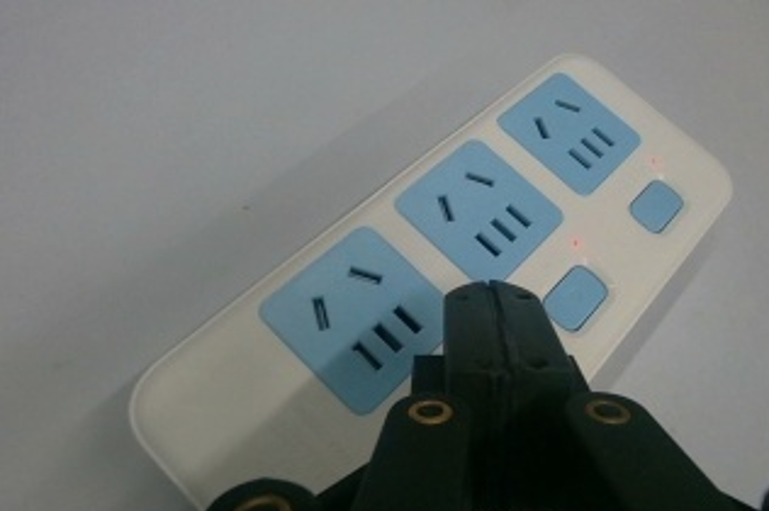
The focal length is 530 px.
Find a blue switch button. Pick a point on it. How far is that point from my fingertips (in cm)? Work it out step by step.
Where the fingertips would meet: pixel (483, 327), depth: about 11.4 cm
Blue switch button: pixel (577, 298), depth: about 13.5 cm
Ahead = object depth - fingertip depth = 13.5 - 11.4 = 2.1 cm
Right of the fingertips: about 2.6 cm
Down from the fingertips: about -0.6 cm
Total distance = sqrt(ahead^2 + right^2 + down^2) = sqrt(2.1^2 + 2.6^2 + (-0.6)^2) = 3.4 cm
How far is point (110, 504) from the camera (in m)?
0.12
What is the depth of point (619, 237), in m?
0.14
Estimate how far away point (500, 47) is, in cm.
20.4
